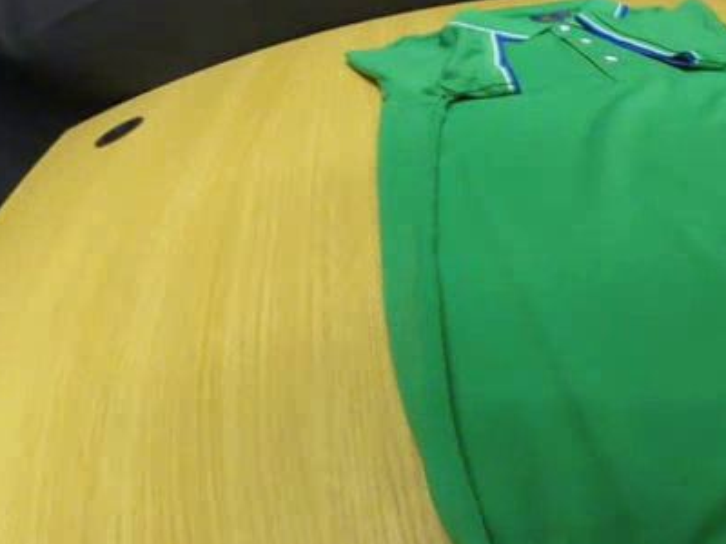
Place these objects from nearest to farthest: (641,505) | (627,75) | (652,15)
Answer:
1. (641,505)
2. (627,75)
3. (652,15)

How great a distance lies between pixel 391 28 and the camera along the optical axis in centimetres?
56.7

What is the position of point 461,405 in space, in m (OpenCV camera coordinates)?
(0.029, 0.044, 0.164)

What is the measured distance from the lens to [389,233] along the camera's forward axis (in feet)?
0.789

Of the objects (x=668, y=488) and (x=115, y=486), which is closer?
(x=668, y=488)

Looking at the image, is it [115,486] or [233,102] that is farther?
[233,102]

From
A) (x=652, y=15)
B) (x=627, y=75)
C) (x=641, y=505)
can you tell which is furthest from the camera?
(x=652, y=15)

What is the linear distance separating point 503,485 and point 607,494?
0.028 m

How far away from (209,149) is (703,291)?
340 millimetres

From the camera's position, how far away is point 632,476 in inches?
5.04

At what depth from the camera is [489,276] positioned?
20.3cm

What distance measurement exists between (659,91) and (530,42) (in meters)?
0.150

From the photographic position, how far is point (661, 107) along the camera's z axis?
0.279 m

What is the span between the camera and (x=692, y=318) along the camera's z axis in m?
0.162

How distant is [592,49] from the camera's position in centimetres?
37.3

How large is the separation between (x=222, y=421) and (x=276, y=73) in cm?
43.0

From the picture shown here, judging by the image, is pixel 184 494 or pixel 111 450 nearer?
pixel 184 494

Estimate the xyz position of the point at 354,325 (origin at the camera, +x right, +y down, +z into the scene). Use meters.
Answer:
(-0.003, 0.021, 0.205)

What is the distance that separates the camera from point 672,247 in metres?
0.189

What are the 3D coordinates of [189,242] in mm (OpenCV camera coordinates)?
(-91, -22, 295)

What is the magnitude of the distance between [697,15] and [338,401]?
19.84 inches

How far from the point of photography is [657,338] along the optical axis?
0.160m

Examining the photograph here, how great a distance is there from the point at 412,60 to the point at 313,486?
0.370 metres
